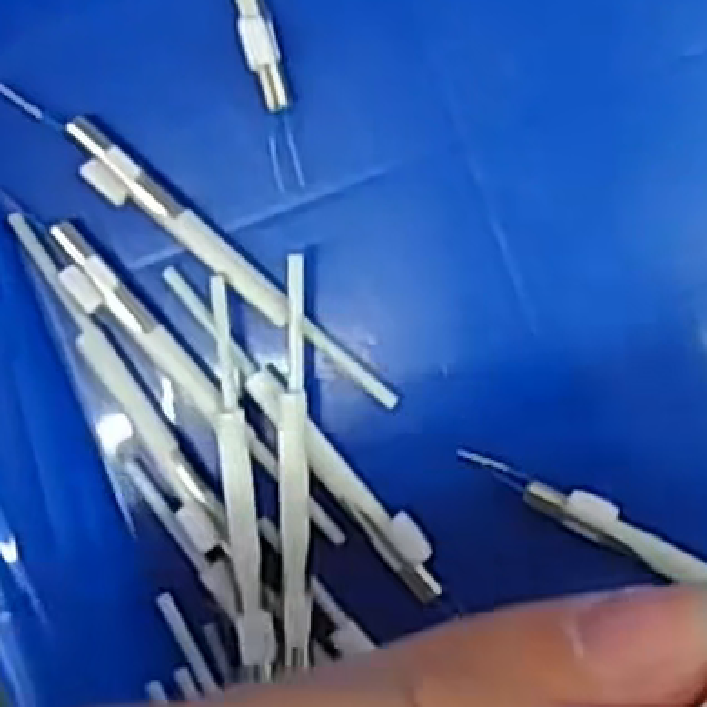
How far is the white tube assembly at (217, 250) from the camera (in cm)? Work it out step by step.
Edges: (16, 89), (382, 406)
Real span ≈ 8.0 cm
Apparent span = √((382 - 16)² + (406 - 89)²) = 484 px
Focal length ≈ 1340 px
Depth = focal length · real span / apparent span = 1340 · 8.0 / 484 = 22.1 cm
